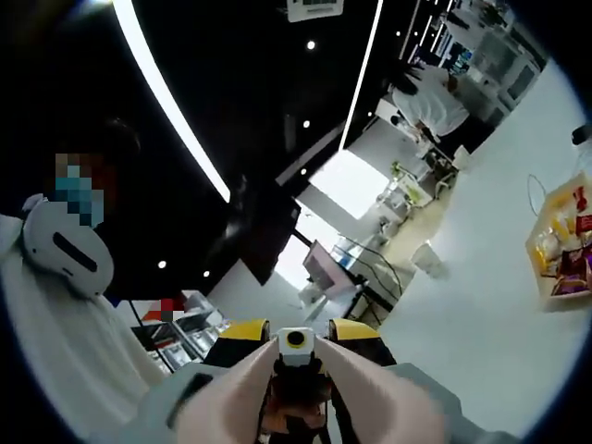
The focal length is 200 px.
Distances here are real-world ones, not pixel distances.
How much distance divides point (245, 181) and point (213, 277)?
14.579ft

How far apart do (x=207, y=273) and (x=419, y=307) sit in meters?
4.564

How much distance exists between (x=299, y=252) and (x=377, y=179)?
2872 millimetres

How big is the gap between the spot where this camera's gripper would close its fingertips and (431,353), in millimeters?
320

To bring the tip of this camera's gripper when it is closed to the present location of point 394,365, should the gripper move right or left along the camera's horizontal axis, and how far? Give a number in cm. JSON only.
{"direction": "right", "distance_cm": 2.4}

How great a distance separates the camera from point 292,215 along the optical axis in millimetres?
575

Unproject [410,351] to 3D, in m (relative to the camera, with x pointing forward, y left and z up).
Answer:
(0.313, -0.239, -0.263)

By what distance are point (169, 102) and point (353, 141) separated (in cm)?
519.4

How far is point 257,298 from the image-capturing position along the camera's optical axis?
4.174 metres

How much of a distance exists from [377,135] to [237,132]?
443.7 cm

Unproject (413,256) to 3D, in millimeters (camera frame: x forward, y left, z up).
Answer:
(482, -323, -78)

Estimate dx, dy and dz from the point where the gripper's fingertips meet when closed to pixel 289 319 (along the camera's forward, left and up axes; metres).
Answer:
(3.843, 0.234, -1.922)

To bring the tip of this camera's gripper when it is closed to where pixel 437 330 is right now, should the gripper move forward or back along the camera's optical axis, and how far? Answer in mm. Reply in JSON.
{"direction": "forward", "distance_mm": 156}

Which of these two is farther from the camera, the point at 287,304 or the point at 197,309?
the point at 287,304

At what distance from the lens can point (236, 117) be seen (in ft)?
7.500

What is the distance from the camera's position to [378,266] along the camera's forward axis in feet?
7.013

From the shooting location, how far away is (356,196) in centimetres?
490.2

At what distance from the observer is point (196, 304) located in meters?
2.697

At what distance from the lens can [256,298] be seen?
417.2 cm

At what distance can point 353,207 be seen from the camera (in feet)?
15.893

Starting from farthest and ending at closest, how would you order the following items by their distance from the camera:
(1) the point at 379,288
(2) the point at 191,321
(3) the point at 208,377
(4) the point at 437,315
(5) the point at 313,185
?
(5) the point at 313,185 > (2) the point at 191,321 > (1) the point at 379,288 > (4) the point at 437,315 > (3) the point at 208,377

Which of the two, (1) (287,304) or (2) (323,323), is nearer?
(2) (323,323)

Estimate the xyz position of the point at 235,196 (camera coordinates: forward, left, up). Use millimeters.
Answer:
(816, 278, 142)

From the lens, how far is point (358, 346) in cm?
7.5

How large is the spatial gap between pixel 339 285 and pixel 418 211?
366.4cm

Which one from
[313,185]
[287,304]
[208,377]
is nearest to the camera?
[208,377]

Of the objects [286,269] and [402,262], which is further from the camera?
[286,269]
